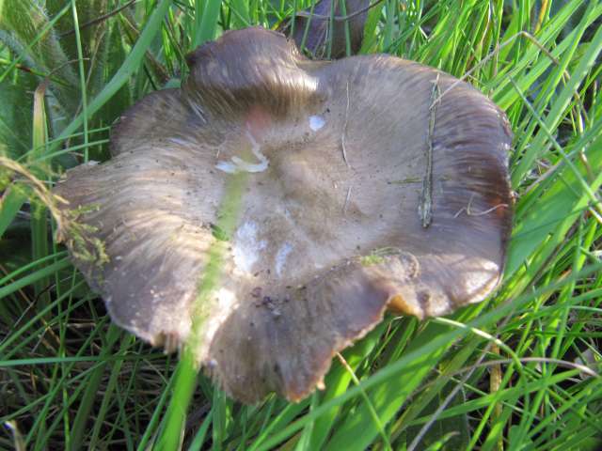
Query: How far away from the viewer does the thin twig near (345, 130) sit?
Result: around 23.9 cm
Query: I need to know if the mushroom near (304, 209) is closer than 50 cm to the camera.
Result: yes
Query: what depth is point (428, 220) at
Result: around 21.1 cm
Query: What's the range from the camera to point (121, 208)?
Result: around 21.0 cm
Query: What is the distance between the thin twig near (345, 130) and the mushroom near (304, 209), measured point to point?
Result: around 3.0 cm
